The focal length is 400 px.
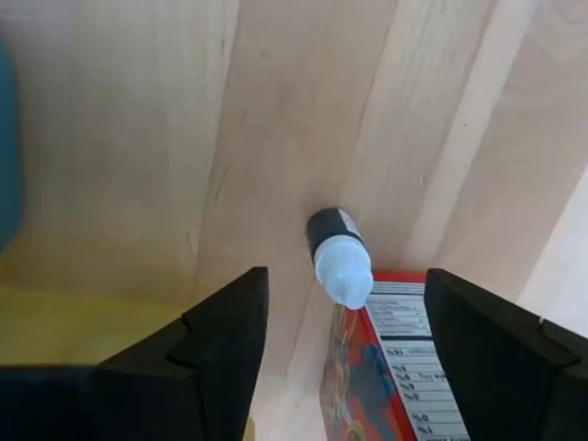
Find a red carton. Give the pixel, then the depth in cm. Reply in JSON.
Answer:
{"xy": [396, 360], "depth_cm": 10.9}

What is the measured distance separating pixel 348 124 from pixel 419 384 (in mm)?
85

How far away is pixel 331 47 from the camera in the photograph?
128 millimetres

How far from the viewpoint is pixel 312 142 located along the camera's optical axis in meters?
0.140

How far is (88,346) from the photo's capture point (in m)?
0.140

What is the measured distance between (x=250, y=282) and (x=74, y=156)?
85mm

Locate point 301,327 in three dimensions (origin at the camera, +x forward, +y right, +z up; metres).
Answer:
(0.171, 0.004, -0.046)

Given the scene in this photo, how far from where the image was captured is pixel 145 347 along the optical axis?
65mm

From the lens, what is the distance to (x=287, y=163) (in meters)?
0.142

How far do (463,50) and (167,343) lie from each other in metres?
0.127

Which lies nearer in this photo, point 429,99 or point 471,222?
point 429,99

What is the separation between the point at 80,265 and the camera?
153 mm

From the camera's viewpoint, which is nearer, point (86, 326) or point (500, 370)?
point (500, 370)

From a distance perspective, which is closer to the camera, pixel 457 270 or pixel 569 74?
pixel 569 74

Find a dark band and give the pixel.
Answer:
(325, 227)

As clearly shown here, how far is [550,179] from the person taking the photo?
0.151 meters

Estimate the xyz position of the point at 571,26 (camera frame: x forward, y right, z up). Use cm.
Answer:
(12.9, 9.4, 6.6)

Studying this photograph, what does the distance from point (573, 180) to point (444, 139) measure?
59 millimetres

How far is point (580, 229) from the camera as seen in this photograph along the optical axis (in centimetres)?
16.1
